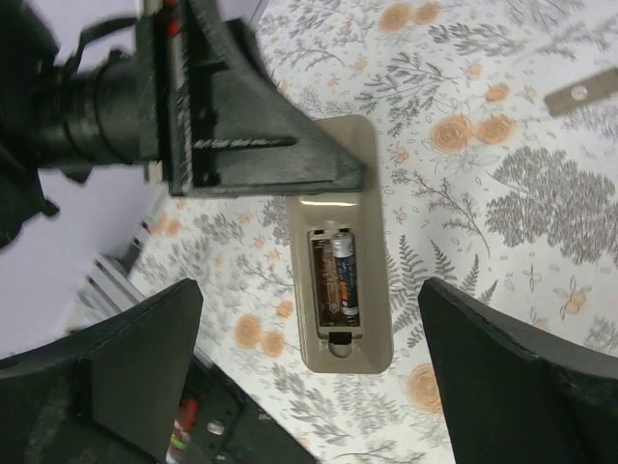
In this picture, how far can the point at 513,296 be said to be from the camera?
0.335 m

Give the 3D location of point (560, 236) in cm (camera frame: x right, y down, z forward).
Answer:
(20.0, 0.3, 32.9)

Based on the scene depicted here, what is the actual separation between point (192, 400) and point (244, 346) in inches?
3.49

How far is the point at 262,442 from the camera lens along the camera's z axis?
0.422 m

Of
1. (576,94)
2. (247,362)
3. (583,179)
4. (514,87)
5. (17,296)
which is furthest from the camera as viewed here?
(17,296)

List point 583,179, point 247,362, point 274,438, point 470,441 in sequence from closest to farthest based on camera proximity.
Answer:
point 470,441 < point 583,179 < point 274,438 < point 247,362

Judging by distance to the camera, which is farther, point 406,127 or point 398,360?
point 406,127

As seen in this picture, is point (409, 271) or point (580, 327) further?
point (409, 271)

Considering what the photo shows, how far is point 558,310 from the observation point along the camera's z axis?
1.032 feet

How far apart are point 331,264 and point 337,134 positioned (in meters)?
0.063

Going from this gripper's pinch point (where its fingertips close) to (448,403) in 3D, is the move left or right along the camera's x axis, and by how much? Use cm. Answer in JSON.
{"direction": "right", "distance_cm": 4.0}

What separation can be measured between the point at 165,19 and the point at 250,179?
0.271 ft

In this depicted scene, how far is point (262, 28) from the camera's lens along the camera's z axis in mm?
634

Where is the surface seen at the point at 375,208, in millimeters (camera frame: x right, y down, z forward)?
(32, -12, 205)

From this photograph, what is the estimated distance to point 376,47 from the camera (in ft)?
1.624

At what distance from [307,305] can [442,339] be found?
0.098 m

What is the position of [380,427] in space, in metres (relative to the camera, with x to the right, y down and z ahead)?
(0.063, 0.172, 0.362)

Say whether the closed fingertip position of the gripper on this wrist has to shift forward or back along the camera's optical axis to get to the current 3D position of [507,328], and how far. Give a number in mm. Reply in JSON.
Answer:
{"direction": "back", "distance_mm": 54}

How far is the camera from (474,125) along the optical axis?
1.303 ft

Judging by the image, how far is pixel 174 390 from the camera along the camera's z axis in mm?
122

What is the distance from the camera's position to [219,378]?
48.0 cm

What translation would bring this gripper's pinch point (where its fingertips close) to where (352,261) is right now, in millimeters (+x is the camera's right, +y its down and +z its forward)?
(21, -6, 55)

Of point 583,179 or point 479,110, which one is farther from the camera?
point 479,110

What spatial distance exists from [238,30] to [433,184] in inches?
9.50

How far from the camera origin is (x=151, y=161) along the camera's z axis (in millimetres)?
196

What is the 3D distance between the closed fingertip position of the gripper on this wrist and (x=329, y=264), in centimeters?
6.1

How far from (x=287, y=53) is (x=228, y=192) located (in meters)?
0.448
